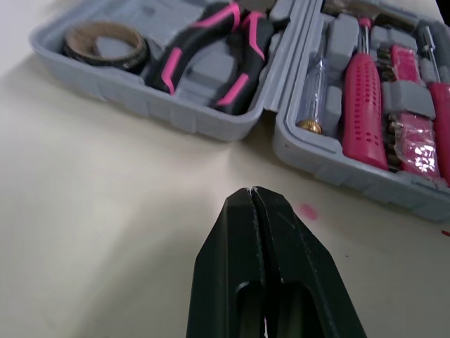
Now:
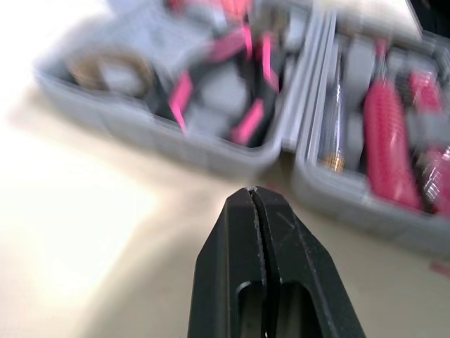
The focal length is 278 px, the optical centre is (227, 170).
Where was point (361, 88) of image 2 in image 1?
[343, 59]
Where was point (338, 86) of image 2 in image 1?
[321, 57]
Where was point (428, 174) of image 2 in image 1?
[398, 138]
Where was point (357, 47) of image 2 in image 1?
[342, 21]
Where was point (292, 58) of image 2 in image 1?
[278, 33]
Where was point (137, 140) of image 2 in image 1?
[131, 107]
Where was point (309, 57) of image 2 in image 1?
[293, 31]
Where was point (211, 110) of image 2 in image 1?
[200, 81]
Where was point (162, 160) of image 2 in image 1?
[155, 127]
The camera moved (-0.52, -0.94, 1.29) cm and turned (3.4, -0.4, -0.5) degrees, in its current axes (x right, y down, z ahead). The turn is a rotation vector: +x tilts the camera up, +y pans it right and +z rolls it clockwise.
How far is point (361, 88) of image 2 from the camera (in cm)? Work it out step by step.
In image 1: (343, 59)
Lens distortion: small
Corrected for the turn = (343, 59) rotated by (-3.4, 0.4, 0.5) degrees = (344, 78)
Parallax in x = 344 − 361 = -17 px
Pixels from centre = 344 − 227 = 117 px
Depth = (focal length × move right − pixels from centre × move ahead) / parallax = (278 × (-0.52) − 117 × 1.29) / (-17) = (-144.56 − 150.93) / (-17) = -295.49 / (-17) = 17.4 cm
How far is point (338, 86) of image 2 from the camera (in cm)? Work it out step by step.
In image 1: (321, 57)
Lens distortion: small
Corrected for the turn = (321, 57) rotated by (-3.4, 0.4, 0.5) degrees = (322, 76)
Parallax in x = 322 − 338 = -16 px
Pixels from centre = 322 − 227 = 95 px
Depth = (focal length × move right − pixels from centre × move ahead) / parallax = (278 × (-0.52) − 95 × 1.29) / (-16) = (-144.56 − 122.55) / (-16) = -267.11 / (-16) = 16.7 cm
